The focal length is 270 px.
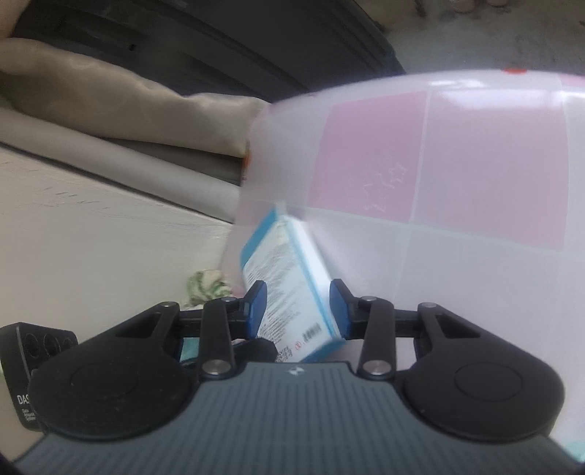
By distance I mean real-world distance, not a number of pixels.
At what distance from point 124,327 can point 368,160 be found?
0.183 metres

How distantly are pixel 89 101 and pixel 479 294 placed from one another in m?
0.356

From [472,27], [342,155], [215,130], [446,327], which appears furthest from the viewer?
[472,27]

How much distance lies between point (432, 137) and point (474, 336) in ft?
0.439

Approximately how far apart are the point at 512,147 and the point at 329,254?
0.490 feet

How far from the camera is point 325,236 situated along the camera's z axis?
21.2 cm

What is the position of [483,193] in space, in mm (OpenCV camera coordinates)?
(105, -21, 128)

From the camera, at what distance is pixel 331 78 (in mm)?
450

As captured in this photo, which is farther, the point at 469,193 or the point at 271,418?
the point at 469,193

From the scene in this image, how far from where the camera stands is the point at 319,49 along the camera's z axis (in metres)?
0.405

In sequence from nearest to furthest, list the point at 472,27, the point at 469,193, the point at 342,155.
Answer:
the point at 469,193
the point at 342,155
the point at 472,27

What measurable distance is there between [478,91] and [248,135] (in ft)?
0.886

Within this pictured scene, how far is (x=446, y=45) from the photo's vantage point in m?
0.586

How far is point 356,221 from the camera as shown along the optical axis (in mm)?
192

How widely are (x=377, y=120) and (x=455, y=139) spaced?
0.066m

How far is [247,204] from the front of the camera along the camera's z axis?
30.6cm

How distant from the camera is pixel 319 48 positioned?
15.95 inches

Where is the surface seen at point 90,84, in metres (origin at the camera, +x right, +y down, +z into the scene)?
(-0.204, -0.144, 0.180)

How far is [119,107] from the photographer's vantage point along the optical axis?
8.48 inches

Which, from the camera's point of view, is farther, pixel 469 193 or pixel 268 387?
pixel 469 193

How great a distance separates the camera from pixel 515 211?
0.369 ft

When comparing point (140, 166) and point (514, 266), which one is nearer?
point (514, 266)

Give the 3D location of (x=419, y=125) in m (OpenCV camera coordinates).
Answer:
(0.083, -0.071, 0.164)
